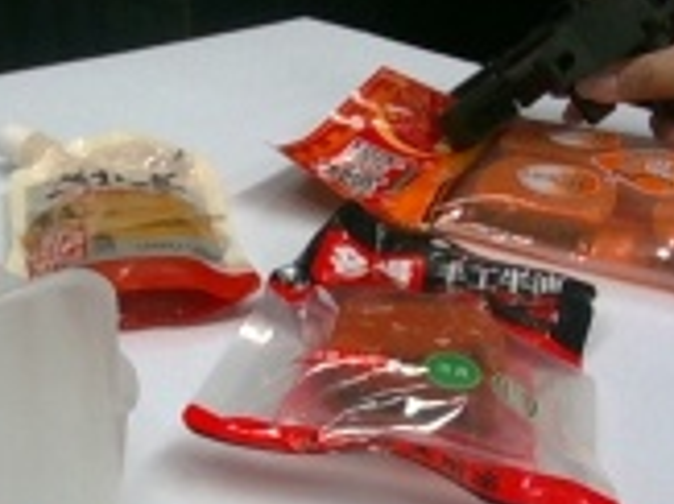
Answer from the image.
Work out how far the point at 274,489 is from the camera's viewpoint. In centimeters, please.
24.4
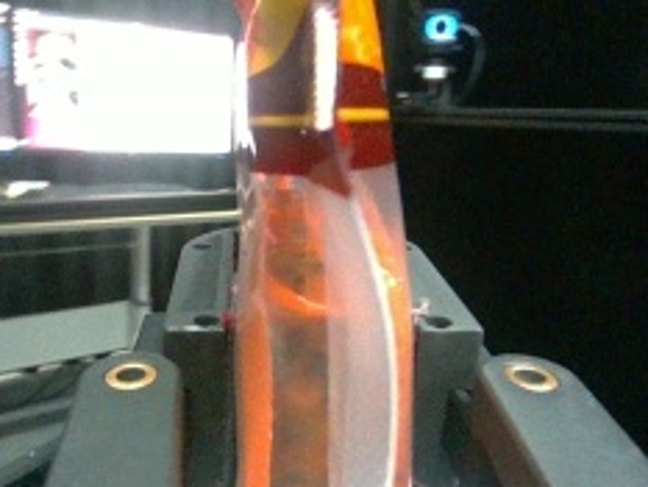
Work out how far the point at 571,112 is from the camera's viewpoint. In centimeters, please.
127.2
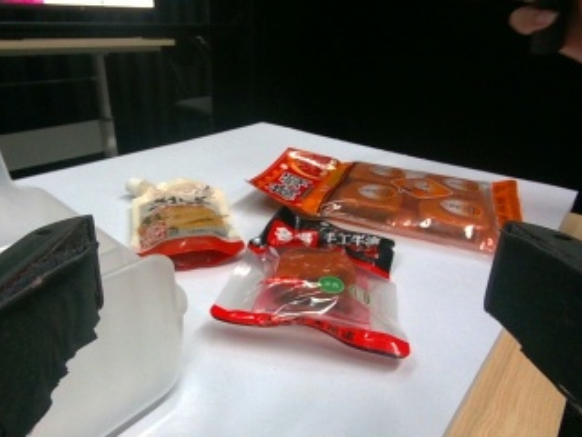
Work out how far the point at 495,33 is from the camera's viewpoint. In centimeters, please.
103.2
